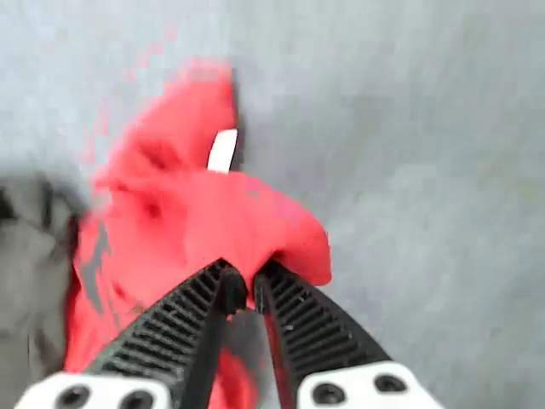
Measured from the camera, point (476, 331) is 11 inches away.
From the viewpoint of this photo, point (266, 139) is 12 inches away.
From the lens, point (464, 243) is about 11 inches away.
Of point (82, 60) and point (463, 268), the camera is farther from point (82, 60).
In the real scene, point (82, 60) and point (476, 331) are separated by 15 inches, point to point.
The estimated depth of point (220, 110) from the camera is 11 inches.
